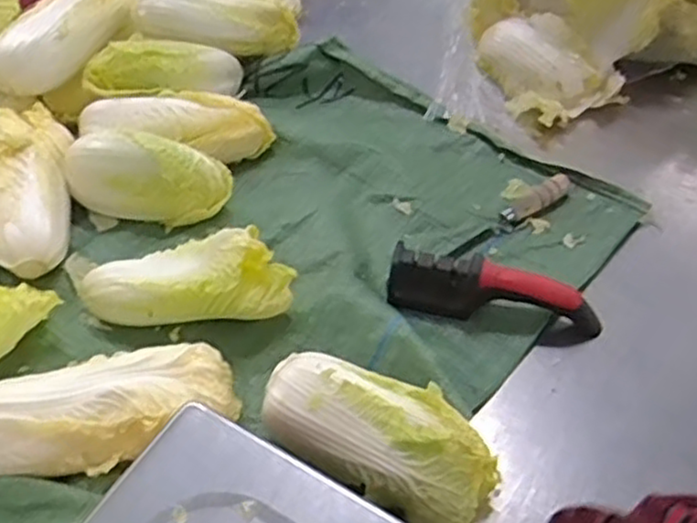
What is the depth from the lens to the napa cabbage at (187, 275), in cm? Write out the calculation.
Edges: (78, 286), (296, 272)
Physical size across the view ≈ 20.8 cm
Size in the image = √((296 - 78)² + (286 - 272)²) = 218 px
Focal length ≈ 730 px
Depth = focal length · physical size / size in the image = 730 · 20.8 / 218 = 69.7 cm
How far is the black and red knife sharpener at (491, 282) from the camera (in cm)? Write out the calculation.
Edges: (388, 280), (598, 317)
Physical size across the view ≈ 20.7 cm
Size in the image = √((598 - 388)² + (317 - 280)²) = 213 px
Depth = focal length · physical size / size in the image = 730 · 20.7 / 213 = 70.9 cm
